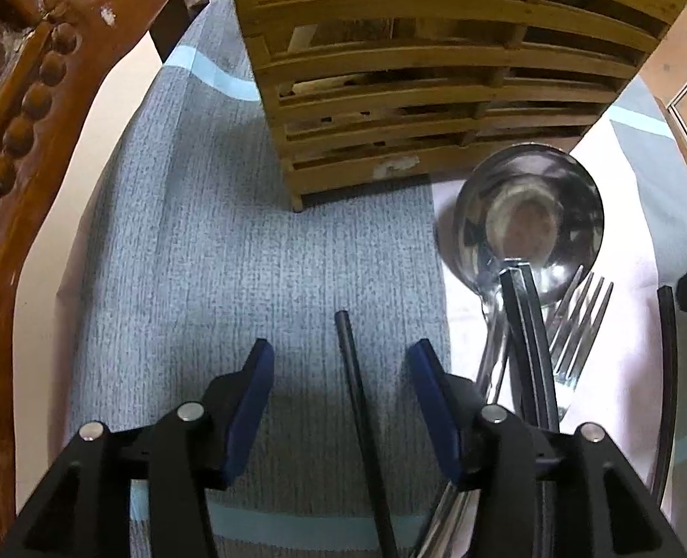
Input: Looking at this photo, would you say the surface at (275, 195) is nearer to the camera than the surface at (266, 373)? Reply YES or NO.
Output: NO
Input: Checking: how far is the surface at (176, 243) from my camera right now? No need to be exact. Write numbers in words.
Output: fourteen centimetres
Input: If I'm looking through this camera, how far away is the surface at (224, 405)? No need to be exact. Write numbers in words.
Output: nine centimetres
